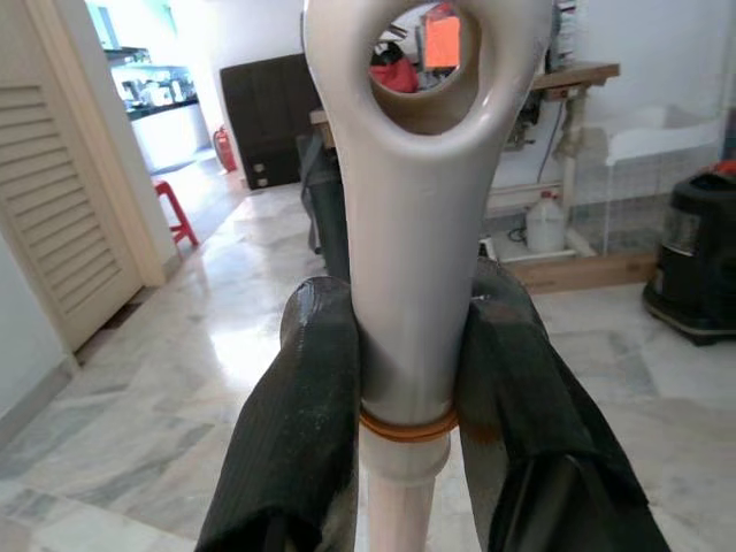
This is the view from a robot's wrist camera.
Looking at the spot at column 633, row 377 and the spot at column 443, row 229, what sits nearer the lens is the spot at column 443, row 229.
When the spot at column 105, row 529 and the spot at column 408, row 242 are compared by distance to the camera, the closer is the spot at column 408, row 242.
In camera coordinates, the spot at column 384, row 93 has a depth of 69 mm.
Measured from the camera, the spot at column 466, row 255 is 72 mm away.
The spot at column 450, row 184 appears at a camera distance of 63 mm.
